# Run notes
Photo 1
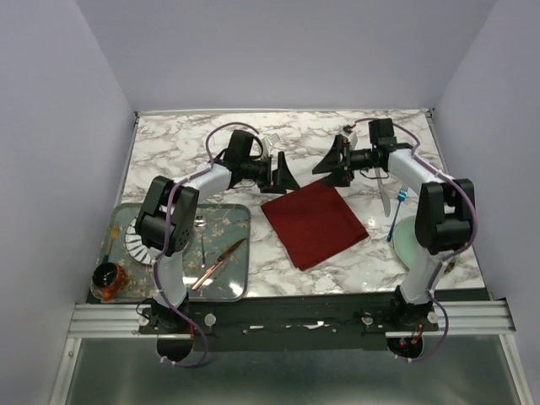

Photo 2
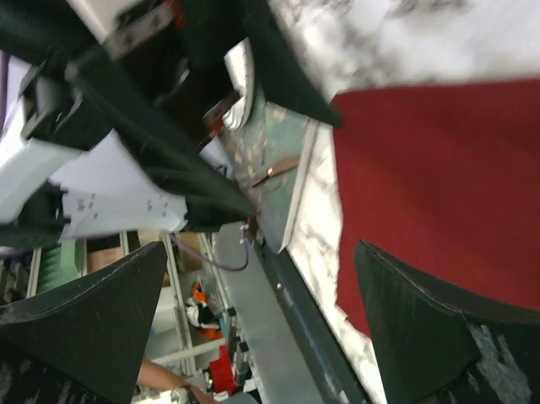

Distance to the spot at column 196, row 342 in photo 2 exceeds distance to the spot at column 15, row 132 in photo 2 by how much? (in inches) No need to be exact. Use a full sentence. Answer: Subtracting the depth of the spot at column 15, row 132 in photo 2 from that of the spot at column 196, row 342 in photo 2 gives 75 in.
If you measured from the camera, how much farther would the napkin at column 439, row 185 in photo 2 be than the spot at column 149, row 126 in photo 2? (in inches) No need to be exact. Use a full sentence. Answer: The difference in camera distance, the napkin at column 439, row 185 in photo 2 minus the spot at column 149, row 126 in photo 2, is 2 in.
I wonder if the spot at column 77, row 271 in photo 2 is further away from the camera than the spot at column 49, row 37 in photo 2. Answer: yes
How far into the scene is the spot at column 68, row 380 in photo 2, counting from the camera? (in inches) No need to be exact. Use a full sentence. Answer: As far as I can tell, the spot at column 68, row 380 in photo 2 is 3 in from the camera.
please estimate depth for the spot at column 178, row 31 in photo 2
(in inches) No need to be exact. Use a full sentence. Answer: The distance between the lens and the spot at column 178, row 31 in photo 2 is 8 in.
